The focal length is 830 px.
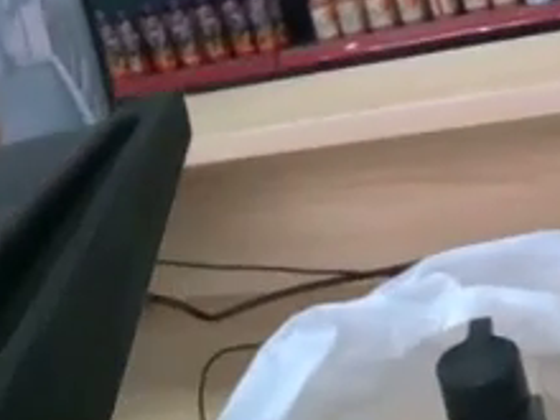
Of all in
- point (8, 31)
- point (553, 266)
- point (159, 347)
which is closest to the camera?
point (553, 266)

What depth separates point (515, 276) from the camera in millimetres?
401

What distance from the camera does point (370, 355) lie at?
0.366 metres

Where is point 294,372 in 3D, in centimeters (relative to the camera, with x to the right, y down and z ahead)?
(0.7, 6.3, 34.0)

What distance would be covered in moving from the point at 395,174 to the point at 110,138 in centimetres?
52.8

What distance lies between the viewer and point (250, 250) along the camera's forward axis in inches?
28.17

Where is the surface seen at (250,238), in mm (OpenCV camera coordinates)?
(-21, 22, 710)

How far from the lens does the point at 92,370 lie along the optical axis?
9.8 cm

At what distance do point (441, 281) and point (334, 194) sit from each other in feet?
0.895

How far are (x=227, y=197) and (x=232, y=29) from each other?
1379mm

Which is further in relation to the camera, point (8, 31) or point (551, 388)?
point (8, 31)

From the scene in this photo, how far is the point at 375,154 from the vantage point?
0.628 meters

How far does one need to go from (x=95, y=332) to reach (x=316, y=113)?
1.531 feet

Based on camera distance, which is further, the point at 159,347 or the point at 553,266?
the point at 159,347

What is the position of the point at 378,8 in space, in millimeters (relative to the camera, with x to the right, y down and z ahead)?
(224, -464, 1910)

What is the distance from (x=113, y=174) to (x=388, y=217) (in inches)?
21.82

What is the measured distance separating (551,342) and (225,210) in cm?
35.0

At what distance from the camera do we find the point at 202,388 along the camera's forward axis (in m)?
0.634

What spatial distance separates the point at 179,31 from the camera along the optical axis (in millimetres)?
2041

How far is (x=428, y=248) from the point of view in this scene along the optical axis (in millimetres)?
649

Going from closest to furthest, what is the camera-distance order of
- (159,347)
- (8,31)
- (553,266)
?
1. (553,266)
2. (8,31)
3. (159,347)

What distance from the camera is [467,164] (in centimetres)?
60.5
